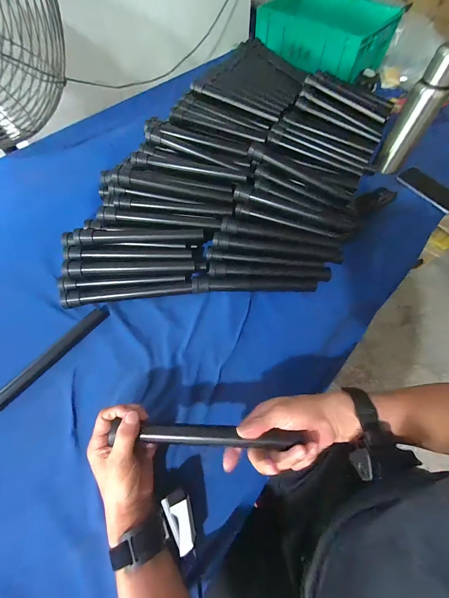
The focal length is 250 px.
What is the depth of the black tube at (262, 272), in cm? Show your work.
Edges: (208, 269), (331, 274)
Real size ≈ 24.9 cm
Size in the image = √((331 - 208)² + (274 - 269)²) = 123 px
Distance = focal length · real size / size in the image = 250 · 24.9 / 123 = 50.6 cm
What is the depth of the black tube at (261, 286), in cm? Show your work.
Edges: (191, 284), (316, 284)
Real size ≈ 25.0 cm
Size in the image = 316 - 191 = 125 px
Distance = focal length · real size / size in the image = 250 · 25.0 / 125 = 50.0 cm
